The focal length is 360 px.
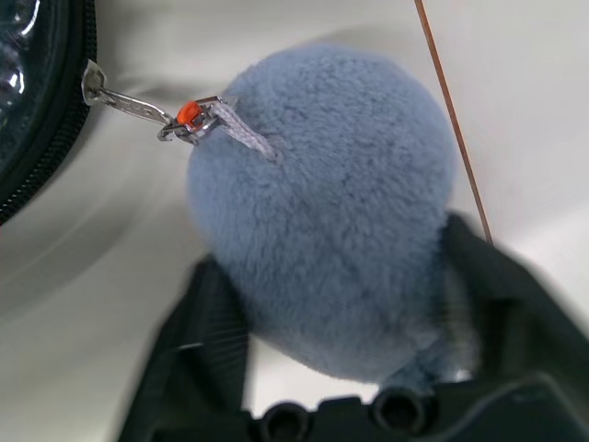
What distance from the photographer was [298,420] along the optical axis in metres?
0.063

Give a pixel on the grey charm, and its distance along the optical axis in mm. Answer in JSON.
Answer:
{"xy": [321, 212], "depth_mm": 79}

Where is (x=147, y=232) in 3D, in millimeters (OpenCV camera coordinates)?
(-41, 3, 104)

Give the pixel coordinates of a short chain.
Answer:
[137, 106]

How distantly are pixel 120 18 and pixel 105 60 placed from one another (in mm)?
14

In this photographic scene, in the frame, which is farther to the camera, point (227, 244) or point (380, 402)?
point (227, 244)

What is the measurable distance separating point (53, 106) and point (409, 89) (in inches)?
3.81

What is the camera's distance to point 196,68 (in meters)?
0.103

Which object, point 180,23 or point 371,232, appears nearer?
point 371,232

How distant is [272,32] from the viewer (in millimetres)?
107

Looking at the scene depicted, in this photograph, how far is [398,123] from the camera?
3.16 inches

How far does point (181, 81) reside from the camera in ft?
0.338

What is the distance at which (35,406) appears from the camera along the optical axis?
107 millimetres

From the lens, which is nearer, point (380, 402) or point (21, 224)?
point (380, 402)

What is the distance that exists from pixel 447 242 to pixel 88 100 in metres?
0.104

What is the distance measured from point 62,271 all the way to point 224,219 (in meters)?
0.062

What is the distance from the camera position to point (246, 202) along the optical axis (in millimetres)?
82

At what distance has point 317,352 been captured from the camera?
8.3 centimetres

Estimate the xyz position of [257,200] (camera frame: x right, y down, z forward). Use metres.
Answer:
(-0.007, -0.005, 0.081)
